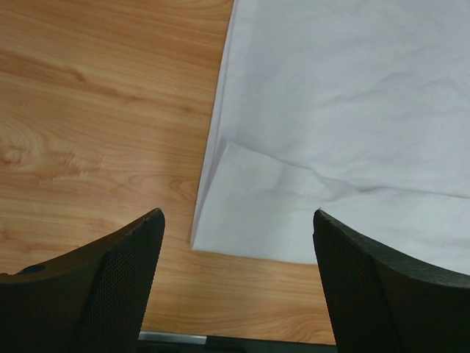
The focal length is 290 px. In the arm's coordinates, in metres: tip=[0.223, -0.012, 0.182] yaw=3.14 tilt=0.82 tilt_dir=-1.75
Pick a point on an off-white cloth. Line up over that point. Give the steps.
Off-white cloth: at (341, 117)
Spot straight below the gripper: (211, 189)
Error right in the picture: about 0.155 m
Error up in the picture: about 0.082 m
Picture right, in the arm's axes = (cos(yaw), sin(yaw)) = (cos(3.14), sin(3.14)) = (-1.000, 0.002)
Picture up, in the arm's axes = (-sin(yaw), cos(yaw)) = (-0.002, -1.000)
Move = error right * picture right + error up * picture up = 0.155 * (-1.000, 0.002) + 0.082 * (-0.002, -1.000) = (-0.155, -0.082) m
Goal = tip + move = (0.223, -0.012) + (-0.155, -0.082) = (0.068, -0.094) m
Distance to move = sqrt((-0.155)^2 + (-0.082)^2) = 0.175 m
Lined up before the move (within 0.02 m)? 0.175 >= 0.02, so no
